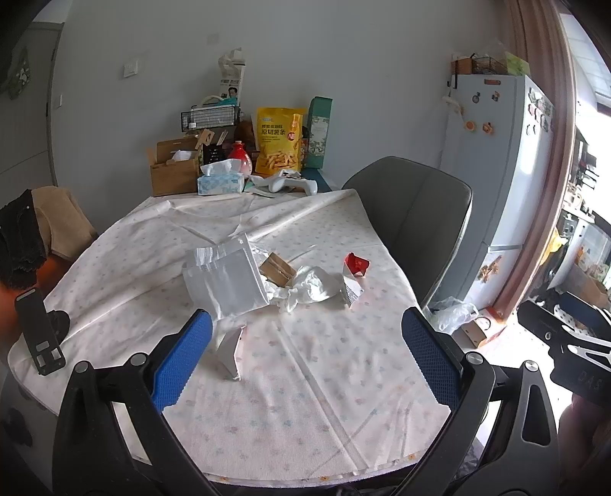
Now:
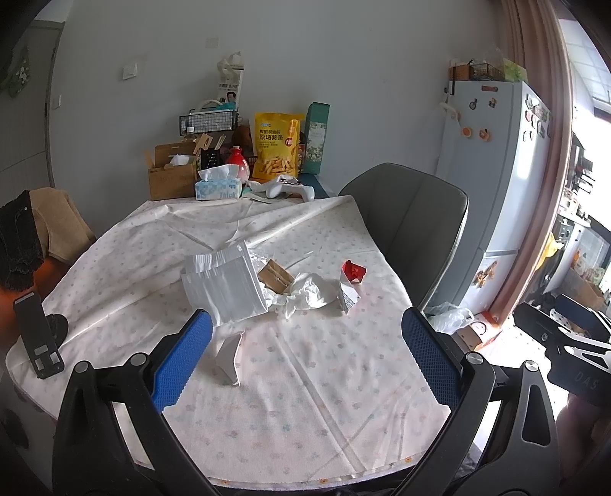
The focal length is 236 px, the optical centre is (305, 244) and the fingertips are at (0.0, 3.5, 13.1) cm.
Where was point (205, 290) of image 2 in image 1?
[206, 284]
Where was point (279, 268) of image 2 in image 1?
[281, 261]
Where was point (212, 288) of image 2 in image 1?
[213, 282]
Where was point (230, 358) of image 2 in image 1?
[230, 353]
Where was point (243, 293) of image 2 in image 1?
[244, 287]
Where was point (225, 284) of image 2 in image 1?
[226, 277]
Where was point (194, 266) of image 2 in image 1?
[194, 259]
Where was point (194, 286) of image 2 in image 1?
[195, 280]
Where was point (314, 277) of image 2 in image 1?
[317, 270]
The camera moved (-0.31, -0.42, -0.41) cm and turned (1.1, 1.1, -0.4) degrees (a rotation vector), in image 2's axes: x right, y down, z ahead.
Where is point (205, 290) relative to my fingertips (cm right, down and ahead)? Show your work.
In image 1: (206, 284)
Lens distortion: small
Without the rotation = (206, 284) rotated by (-1.1, -1.1, 0.4) degrees = (200, 288)
Parallax in x = 200 − 205 = -5 px, too small to triangulate
Depth ≈ 26.6 cm
Right of the camera ≈ -12.2 cm
Down from the camera ≈ 5.6 cm
Offset = (right, down, depth) − fingertips = (-12.2, 5.6, 26.6) − (0.0, 3.5, 13.1) = (-12.2, 2.1, 13.5) cm
Between the fingers? no
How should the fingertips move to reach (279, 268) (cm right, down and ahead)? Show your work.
In image 1: (281, 261)
Lens distortion: small
Without the rotation = (281, 261) rotated by (-1.1, -1.1, 0.4) degrees = (276, 265)
Parallax in x = 276 − 279 = -3 px, too small to triangulate
Depth ≈ 34.1 cm
Right of the camera = (x − centre x) × depth / focal length = (279 − 305) × 34.1 / 236 = -3.8 cm
Down from the camera = (y − centre y) × depth / focal length = (268 − 244) × 34.1 / 236 = 3.5 cm
Offset = (right, down, depth) − fingertips = (-3.8, 3.5, 34.1) − (0.0, 3.5, 13.1) = (-3.8, 0.0, 21.0) cm
Between the fingers? no
